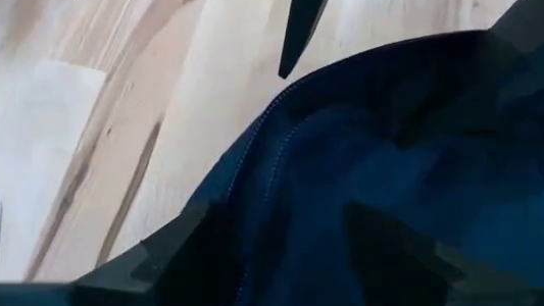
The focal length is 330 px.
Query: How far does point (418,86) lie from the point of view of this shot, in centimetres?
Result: 13.9 cm.
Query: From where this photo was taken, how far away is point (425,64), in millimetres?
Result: 135 mm.
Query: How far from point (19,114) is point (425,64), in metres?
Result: 0.219 m.
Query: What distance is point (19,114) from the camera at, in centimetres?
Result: 19.0 cm.
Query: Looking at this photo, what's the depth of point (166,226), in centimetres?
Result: 8.1 cm.
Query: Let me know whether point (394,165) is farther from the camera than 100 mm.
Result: Yes.
